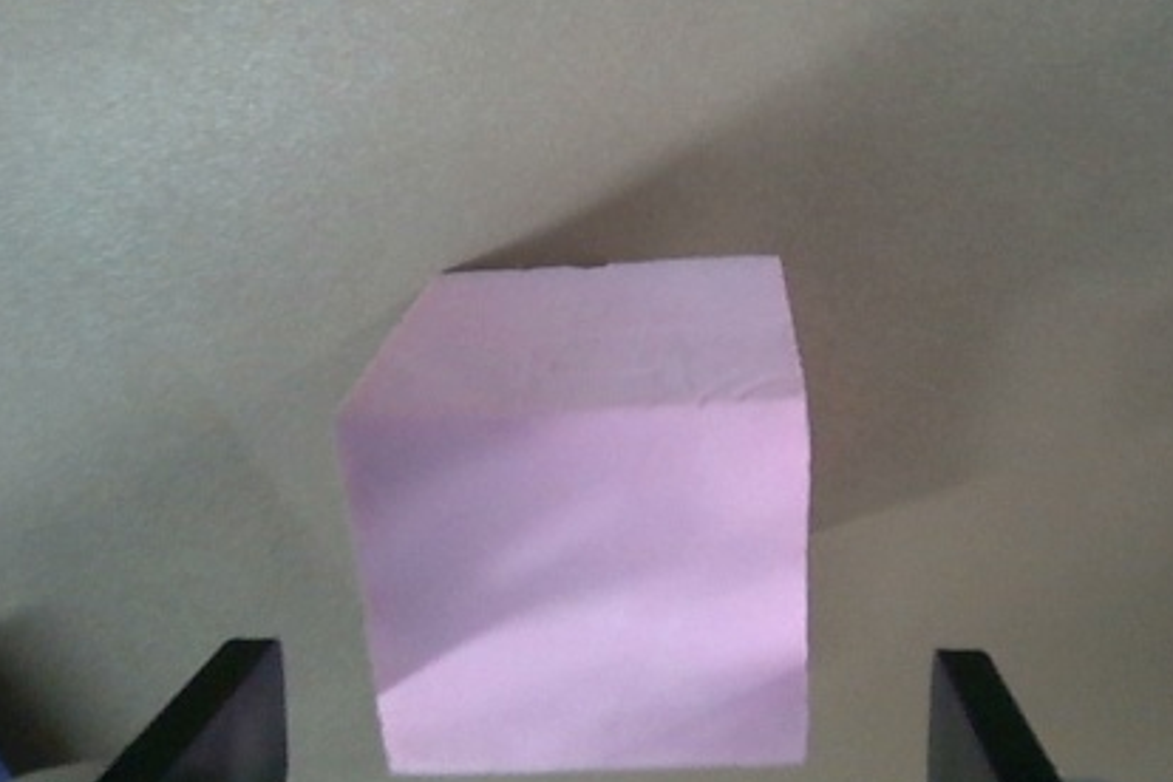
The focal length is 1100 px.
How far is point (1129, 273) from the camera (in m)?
0.198
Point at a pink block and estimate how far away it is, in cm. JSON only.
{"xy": [570, 440], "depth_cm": 14.2}
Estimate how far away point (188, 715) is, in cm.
12.7
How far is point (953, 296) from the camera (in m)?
0.200
